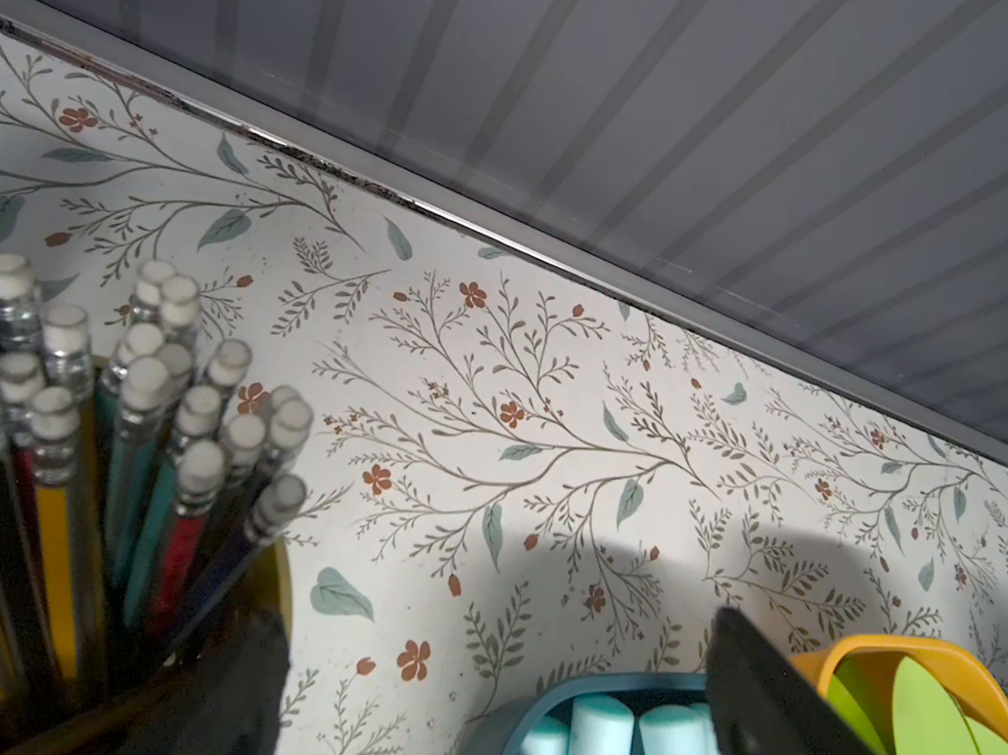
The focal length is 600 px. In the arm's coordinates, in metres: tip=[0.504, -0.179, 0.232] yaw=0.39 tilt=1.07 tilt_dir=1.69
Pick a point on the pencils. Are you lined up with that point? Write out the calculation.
Pencils: at (13, 414)
Spot straight below the gripper: (273, 664)
Gap right in the picture ≈ -0.080 m
Gap up in the picture ≈ 0.034 m
Picture right, in the arm's axes = (cos(yaw), sin(yaw)) = (cos(0.39), sin(0.39)) = (0.925, 0.380)
Picture up, in the arm's axes = (-sin(yaw), cos(yaw)) = (-0.380, 0.925)
Move = gap right · picture right + gap up · picture up = -0.080 · (0.925, 0.380) + 0.034 · (-0.380, 0.925) = (-0.087, 0.001) m
New position = tip + move = (0.504, -0.179) + (-0.087, 0.001) = (0.417, -0.178) m
Distance to move = √((-0.087)² + 0.001²) = 0.087 m
Lined up (within 0.02 m)? 0.087 ≥ 0.02, so no
